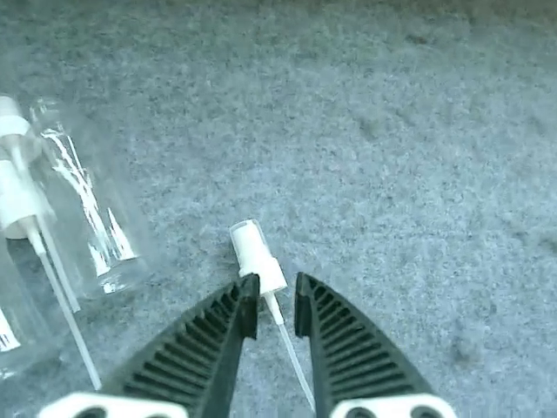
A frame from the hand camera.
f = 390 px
Now determine: the surface at (23,49) or the surface at (347,36), which is farther from the camera? Answer: surface at (347,36)
What depth does the camera see the surface at (526,18) at, in millimetres? Just the number. Answer: 369
I'd like to know the distance between the surface at (183,297) and the surface at (65,360). (Unit: millimetres) Just the number. Answer: 61
Along the viewing direction, how far away is the surface at (134,105), in millimetres? Just the number. Answer: 249
Say the depth of the surface at (212,340). (Unit: millimetres) Just the number. Answer: 97
the depth at the surface at (65,360), in millimetres? Just the number. Answer: 188
